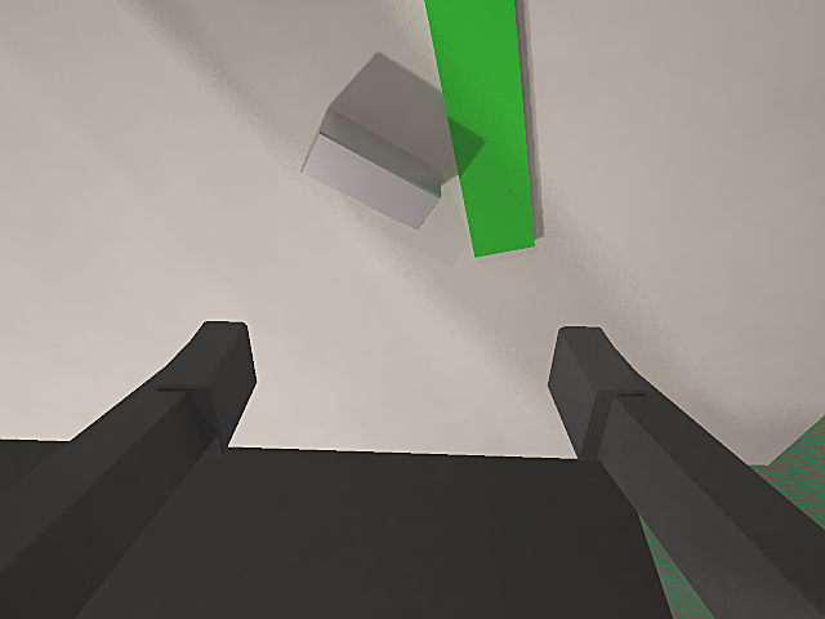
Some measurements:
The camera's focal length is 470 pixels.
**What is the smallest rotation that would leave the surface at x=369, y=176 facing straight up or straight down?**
0 deg

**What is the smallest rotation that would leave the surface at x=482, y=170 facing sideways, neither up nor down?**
90 deg

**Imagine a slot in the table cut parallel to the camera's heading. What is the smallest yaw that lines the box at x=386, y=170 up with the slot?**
60 deg

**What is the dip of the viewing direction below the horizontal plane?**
46 deg

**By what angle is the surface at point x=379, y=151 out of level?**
90 deg

